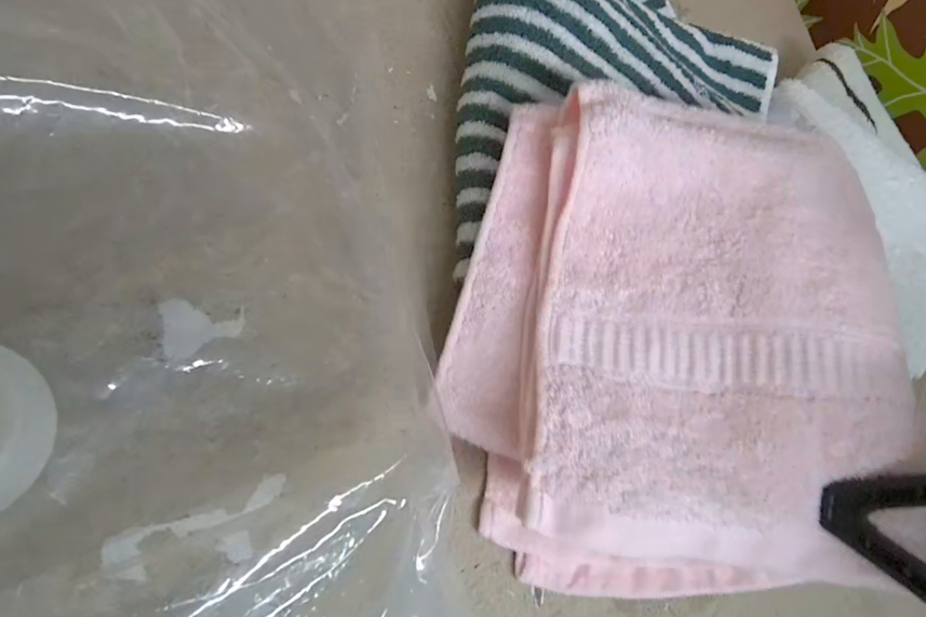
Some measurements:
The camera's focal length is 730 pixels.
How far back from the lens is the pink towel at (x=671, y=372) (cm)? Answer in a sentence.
As far as I can tell, the pink towel at (x=671, y=372) is 28.3 centimeters from the camera.
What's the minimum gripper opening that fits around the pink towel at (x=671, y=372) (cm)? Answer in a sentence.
To fit around the pink towel at (x=671, y=372), the fingers should spread 18.4 centimeters.
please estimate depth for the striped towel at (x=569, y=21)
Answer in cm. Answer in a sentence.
The camera is separated from the striped towel at (x=569, y=21) by 37.2 centimeters.
